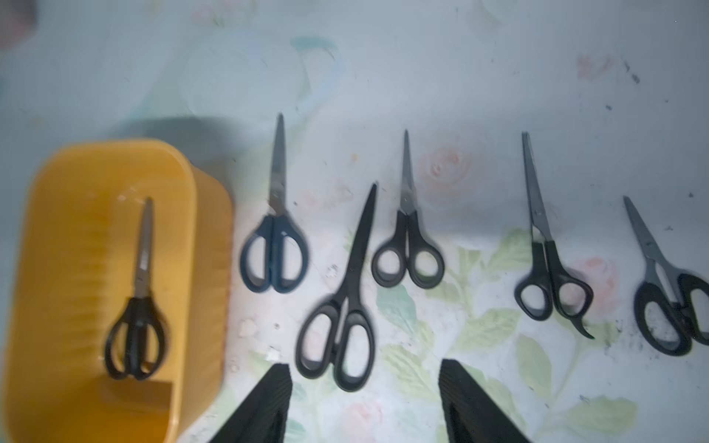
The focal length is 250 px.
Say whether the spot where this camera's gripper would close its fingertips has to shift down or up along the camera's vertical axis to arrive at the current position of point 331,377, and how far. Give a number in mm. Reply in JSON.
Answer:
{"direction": "down", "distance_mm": 78}

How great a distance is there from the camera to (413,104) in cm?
24.5

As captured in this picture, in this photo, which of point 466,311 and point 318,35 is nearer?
point 466,311

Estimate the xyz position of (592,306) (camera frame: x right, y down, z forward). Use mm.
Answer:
(195, 60, 205)

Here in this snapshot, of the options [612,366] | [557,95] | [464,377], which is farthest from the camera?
[557,95]

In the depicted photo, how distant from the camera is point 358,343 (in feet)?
0.752

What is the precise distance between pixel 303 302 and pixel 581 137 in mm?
288

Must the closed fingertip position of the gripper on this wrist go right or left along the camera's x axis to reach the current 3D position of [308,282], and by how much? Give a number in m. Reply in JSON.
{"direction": "left", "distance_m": 0.047}

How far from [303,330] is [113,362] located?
20.5cm

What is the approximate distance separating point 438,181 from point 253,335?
8.92 inches

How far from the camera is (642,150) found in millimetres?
212

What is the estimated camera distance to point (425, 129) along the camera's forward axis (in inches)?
9.47

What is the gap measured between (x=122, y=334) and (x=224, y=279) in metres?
0.133

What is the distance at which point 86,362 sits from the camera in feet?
0.826

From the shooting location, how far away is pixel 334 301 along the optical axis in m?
0.235

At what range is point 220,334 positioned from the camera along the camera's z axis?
23.4cm

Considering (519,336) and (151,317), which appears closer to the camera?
(519,336)

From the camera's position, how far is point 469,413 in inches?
2.68

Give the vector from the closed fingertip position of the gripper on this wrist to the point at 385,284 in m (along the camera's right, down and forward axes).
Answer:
(0.026, -0.003, 0.130)

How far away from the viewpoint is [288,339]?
23.9 centimetres

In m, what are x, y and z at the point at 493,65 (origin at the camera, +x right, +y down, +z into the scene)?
(0.131, -0.144, 0.237)

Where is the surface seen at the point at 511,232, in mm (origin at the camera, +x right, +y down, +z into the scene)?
(137, 4, 220)

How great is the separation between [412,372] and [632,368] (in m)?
0.171

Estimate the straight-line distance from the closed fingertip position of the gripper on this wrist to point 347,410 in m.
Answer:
0.166

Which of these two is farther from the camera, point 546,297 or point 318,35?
point 318,35

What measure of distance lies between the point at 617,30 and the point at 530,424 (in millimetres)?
330

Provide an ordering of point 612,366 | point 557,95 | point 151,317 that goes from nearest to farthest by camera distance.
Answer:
point 612,366 < point 557,95 < point 151,317
